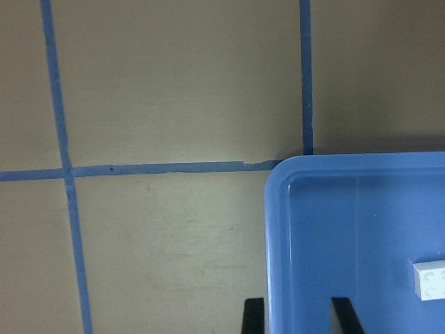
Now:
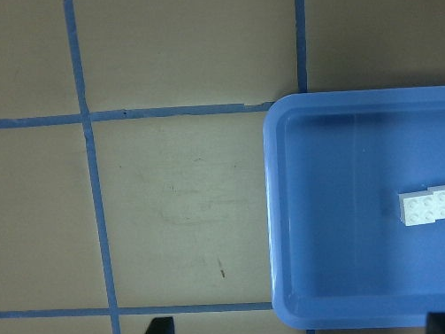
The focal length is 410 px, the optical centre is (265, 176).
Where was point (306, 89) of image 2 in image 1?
[312, 149]
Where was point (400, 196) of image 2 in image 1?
[414, 266]
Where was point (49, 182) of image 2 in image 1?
[26, 242]
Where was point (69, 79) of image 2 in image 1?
[51, 131]
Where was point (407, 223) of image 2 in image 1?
[423, 298]
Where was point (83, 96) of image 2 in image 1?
[66, 149]
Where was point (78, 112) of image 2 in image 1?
[59, 166]
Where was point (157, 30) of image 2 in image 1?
[148, 81]
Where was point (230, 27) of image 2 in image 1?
[230, 78]
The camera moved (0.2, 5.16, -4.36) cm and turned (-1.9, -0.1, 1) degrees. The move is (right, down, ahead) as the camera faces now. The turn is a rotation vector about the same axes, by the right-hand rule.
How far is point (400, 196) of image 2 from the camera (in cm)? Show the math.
Match in image 1: (414, 266)
Lens distortion: small
With the camera's turn undone = (414, 266) rotated by (1.9, 0.1, -1) degrees = (415, 249)
Shift in y = 249 - 196 = 53 px
Pixels from centre = 249 - 176 = 73 px
Depth = (focal length * move down - pixels from centre * move ahead) / shift = (410 * 5.16 - 73 * (-4.36)) / 53 = (2115.6 - (-318.28)) / 53 = 2433.88 / 53 = 45.9 cm
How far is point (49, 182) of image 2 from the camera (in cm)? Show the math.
Match in image 1: (26, 242)
Lens distortion: small
With the camera's turn undone = (26, 242) rotated by (1.9, 0.1, -1) degrees = (29, 232)
Shift in y = 232 - 182 = 50 px
Pixels from centre = 232 - 176 = 56 px
Depth = (focal length * move down - pixels from centre * move ahead) / shift = (410 * 5.16 - 56 * (-4.36)) / 50 = (2115.6 - (-244.16)) / 50 = 2359.76 / 50 = 47.2 cm
